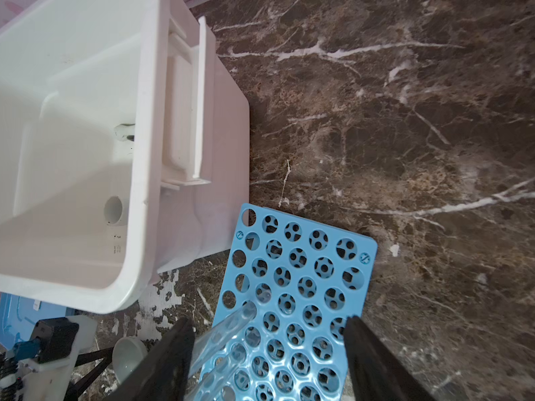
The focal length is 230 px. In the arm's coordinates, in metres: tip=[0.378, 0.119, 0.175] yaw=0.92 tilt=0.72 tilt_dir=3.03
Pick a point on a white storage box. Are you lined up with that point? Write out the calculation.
White storage box: at (78, 208)
Where the gripper would land if lowered straight down: (315, 281)
Offset right in the picture ~ -0.369 m
Offset up in the picture ~ 0.076 m
Picture right, in the arm's axes = (cos(yaw), sin(yaw)) = (cos(0.92), sin(0.92)) = (0.606, 0.796)
Picture up, in the arm's axes = (-sin(yaw), cos(yaw)) = (-0.796, 0.606)
Move = offset right * picture right + offset up * picture up = -0.369 * (0.606, 0.796) + 0.076 * (-0.796, 0.606) = (-0.284, -0.248) m
Goal = tip + move = (0.378, 0.119) + (-0.284, -0.248) = (0.094, -0.129) m
Length of the move = sqrt((-0.284)**2 + (-0.248)**2) = 0.377 m
Lined up (within 0.02 m)? 0.377 >= 0.02, so no
